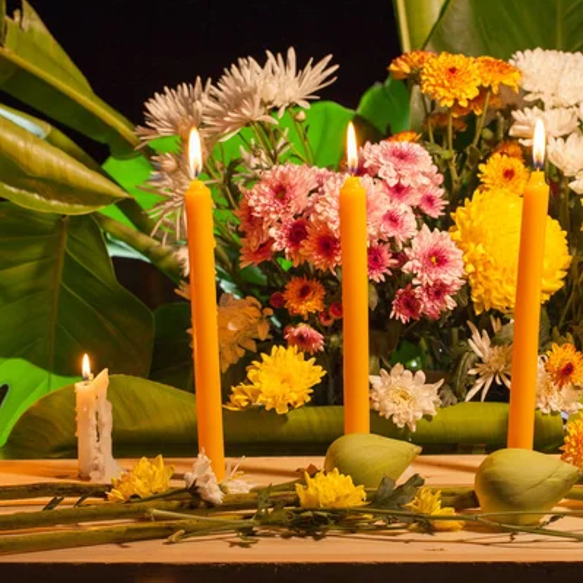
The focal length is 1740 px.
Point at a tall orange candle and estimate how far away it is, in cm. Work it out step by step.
Position in the image: (205, 313)
Opposite edges: (193, 129), (219, 479)
Size in the image = sqrt((219 - 193)^2 + (479 - 129)^2) = 351 px
Actual size: about 28.0 cm
Depth = focal length * actual size / size in the image = 1740 * 28.0 / 351 = 138.8 cm
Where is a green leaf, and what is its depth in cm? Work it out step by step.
Position in the image: (246, 428)
Opposite edges: (18, 424), (561, 428)
Size in the image = sqrt((561 - 18)^2 + (428 - 424)^2) = 543 px
Actual size: about 50.4 cm
Depth = focal length * actual size / size in the image = 1740 * 50.4 / 543 = 161.5 cm
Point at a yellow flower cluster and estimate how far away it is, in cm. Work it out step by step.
Position in the image: (501, 249)
Opposite edges: (465, 202), (544, 300)
Size in the image = sqrt((544 - 465)^2 + (300 - 202)^2) = 126 px
Actual size: about 11.6 cm
Depth = focal length * actual size / size in the image = 1740 * 11.6 / 126 = 160.2 cm
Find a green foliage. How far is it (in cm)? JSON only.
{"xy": [29, 311], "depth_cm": 192.3}
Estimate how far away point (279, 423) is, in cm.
158.0
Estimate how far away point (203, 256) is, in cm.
136.7
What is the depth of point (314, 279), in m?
1.62
